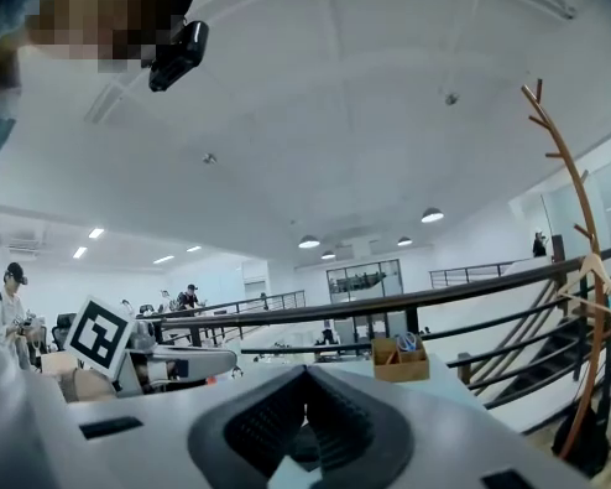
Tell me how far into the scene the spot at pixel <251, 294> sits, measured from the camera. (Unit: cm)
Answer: approx. 552.5 cm
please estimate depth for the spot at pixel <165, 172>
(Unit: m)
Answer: approx. 2.542 m
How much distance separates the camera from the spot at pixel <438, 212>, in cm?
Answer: approx. 376.1 cm
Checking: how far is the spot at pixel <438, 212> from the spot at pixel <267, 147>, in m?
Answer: approx. 3.846 m
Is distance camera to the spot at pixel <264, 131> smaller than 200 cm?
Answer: no
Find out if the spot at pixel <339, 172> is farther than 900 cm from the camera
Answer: no
